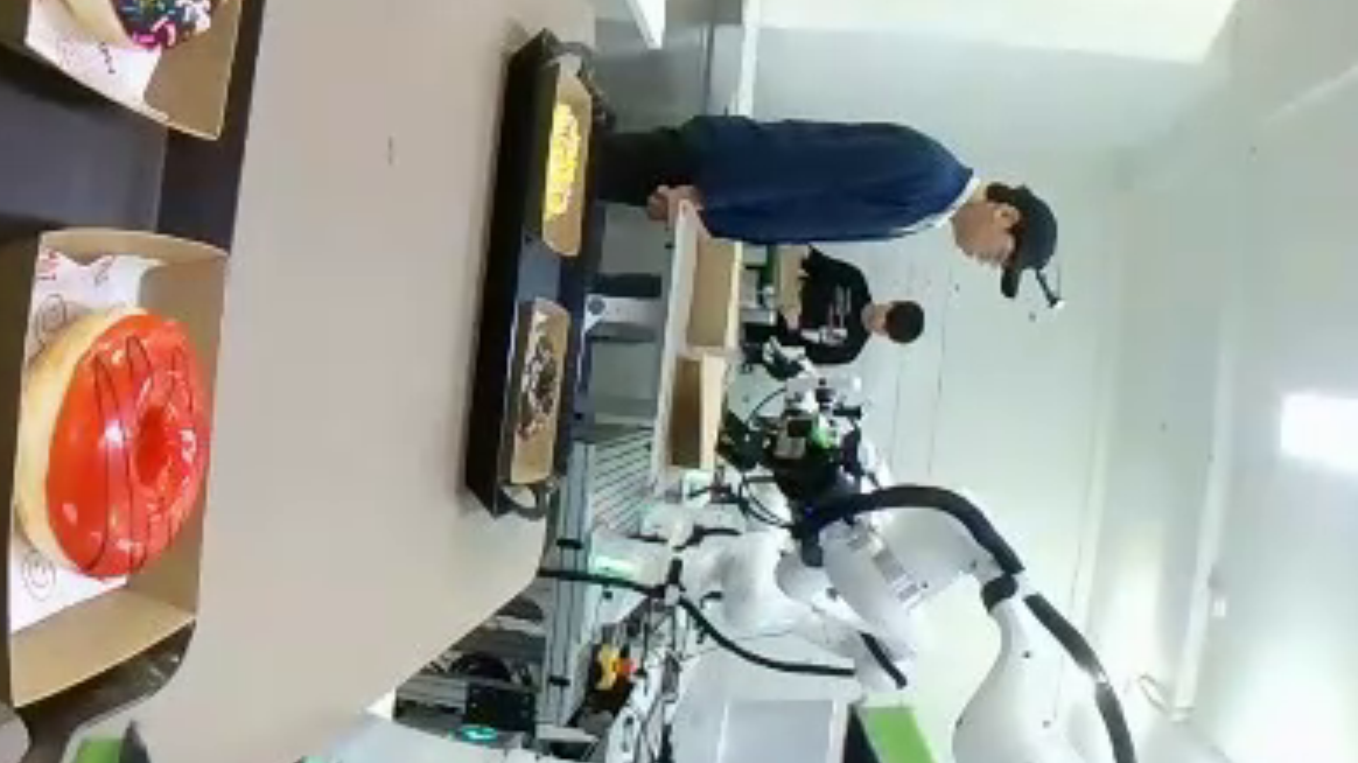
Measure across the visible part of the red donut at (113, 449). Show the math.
True size ≈ 9.0 cm
Edge pixels: (102, 576), (126, 308)
Size in the image = √((126 − 102)² + (576 − 308)²) = 269 px
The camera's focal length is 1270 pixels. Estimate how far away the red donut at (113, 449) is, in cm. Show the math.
Depth = focal length × true size ÷ size in the image = 1270 × 9.0 ÷ 269 = 42.5 cm
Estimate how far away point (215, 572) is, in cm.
56.3
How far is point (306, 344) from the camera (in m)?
0.641
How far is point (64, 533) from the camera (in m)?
0.382
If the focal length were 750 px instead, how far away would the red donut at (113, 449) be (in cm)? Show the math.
Depth = focal length × true size ÷ size in the image = 750 × 9.0 ÷ 269 = 25.1 cm
